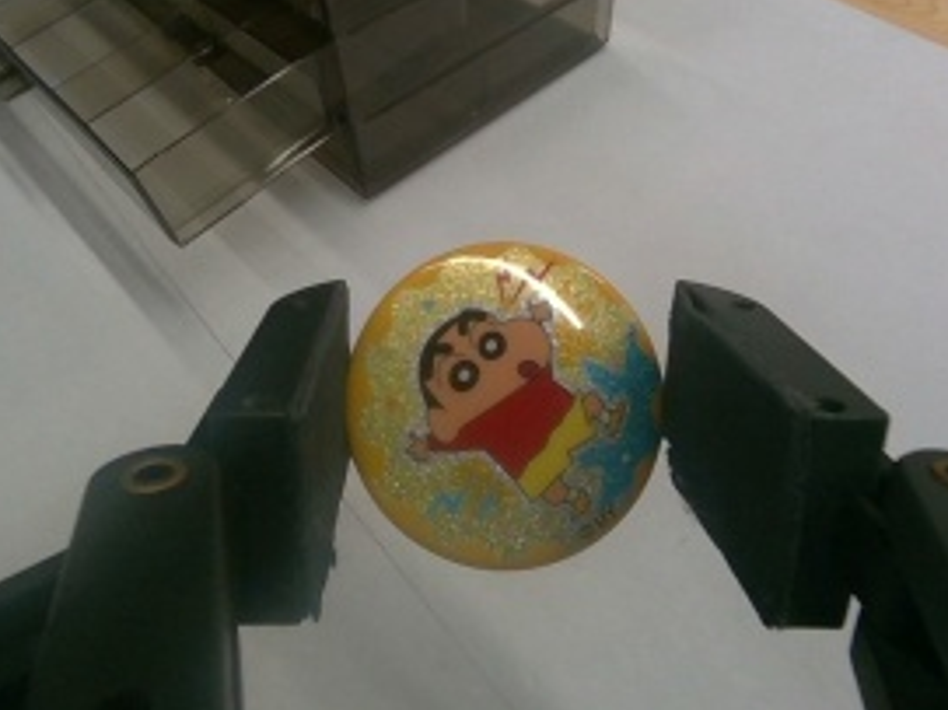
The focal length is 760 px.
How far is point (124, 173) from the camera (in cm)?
21.3
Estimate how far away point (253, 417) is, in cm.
6.9
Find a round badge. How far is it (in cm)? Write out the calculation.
Position in the image: (501, 382)
Edges: (503, 243), (503, 568)
Span in the image = 568 - 243 = 325 px
Physical span ≈ 3.7 cm
Distance = focal length · physical span / span in the image = 760 · 3.7 / 325 = 8.7 cm
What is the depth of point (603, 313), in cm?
8.9
